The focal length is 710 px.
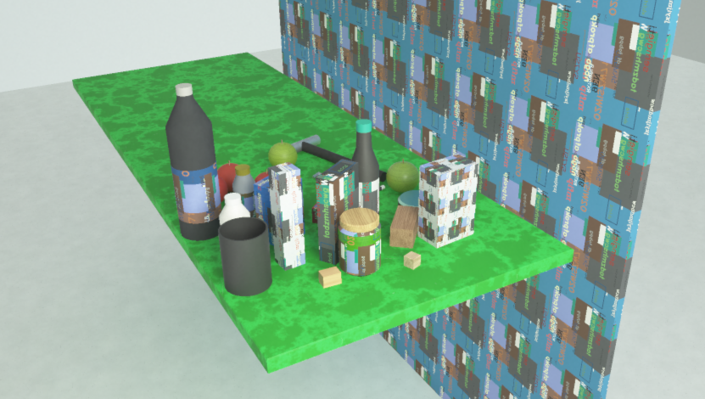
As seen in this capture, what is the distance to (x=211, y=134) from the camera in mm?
1361

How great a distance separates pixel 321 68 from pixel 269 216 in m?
1.23

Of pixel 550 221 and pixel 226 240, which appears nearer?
pixel 226 240

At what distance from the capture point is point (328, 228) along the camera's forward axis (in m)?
1.30

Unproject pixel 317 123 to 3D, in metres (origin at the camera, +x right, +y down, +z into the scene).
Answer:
(-0.099, -0.216, 2.004)

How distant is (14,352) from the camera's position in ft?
8.35

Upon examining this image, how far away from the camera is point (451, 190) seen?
1.34m

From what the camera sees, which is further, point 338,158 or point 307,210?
point 338,158

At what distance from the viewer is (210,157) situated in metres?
1.37

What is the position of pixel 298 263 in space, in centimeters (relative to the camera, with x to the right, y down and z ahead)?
(-10.2, 12.1, 133.0)

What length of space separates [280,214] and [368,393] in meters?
1.24

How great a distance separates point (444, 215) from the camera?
1359 mm

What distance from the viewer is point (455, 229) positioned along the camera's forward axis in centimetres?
139.2

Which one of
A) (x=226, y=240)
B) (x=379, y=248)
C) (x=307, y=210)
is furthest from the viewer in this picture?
(x=307, y=210)

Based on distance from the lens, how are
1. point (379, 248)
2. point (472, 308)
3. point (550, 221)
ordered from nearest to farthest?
point (379, 248) → point (550, 221) → point (472, 308)

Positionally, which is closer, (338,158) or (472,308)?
(338,158)

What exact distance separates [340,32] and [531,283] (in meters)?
1.06

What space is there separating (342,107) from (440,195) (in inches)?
45.69

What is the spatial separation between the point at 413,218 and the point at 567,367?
614 millimetres

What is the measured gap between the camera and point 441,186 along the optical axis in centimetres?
132.3

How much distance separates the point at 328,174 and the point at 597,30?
1.976 feet

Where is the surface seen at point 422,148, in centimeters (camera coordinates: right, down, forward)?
(20.3, -14.6, 204.0)

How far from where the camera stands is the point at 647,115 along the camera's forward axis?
1.32 metres
